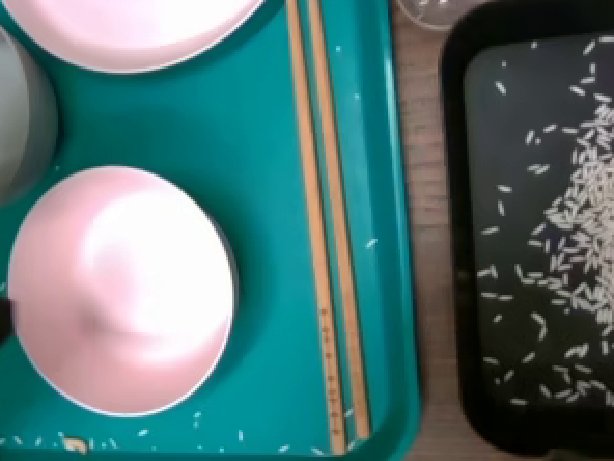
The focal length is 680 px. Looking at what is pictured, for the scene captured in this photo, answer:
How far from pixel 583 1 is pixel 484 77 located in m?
0.049

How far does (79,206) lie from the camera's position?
335 millimetres

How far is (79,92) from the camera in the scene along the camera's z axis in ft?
1.182

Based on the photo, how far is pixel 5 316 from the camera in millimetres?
255

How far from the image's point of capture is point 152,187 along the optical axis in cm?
33.3

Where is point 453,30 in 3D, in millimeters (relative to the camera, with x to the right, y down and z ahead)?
(65, -90, 315)

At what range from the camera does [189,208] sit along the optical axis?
0.339 metres

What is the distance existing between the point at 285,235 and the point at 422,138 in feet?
0.264

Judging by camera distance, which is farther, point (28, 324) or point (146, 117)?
point (146, 117)

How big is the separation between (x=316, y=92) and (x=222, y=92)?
0.048m

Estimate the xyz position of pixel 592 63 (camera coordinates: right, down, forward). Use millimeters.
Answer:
(122, -72, 310)

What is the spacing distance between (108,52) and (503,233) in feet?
0.705

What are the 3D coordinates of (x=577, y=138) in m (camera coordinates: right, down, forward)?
(0.117, -0.040, 0.312)

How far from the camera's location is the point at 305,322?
34.0 cm

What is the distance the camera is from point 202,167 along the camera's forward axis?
0.348 meters

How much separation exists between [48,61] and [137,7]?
0.062 m

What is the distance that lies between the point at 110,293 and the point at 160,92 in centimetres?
11.1

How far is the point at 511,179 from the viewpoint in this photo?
31.8 cm

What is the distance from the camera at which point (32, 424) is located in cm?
37.6

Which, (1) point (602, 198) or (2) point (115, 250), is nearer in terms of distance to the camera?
(1) point (602, 198)

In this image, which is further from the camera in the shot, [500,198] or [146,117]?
[146,117]
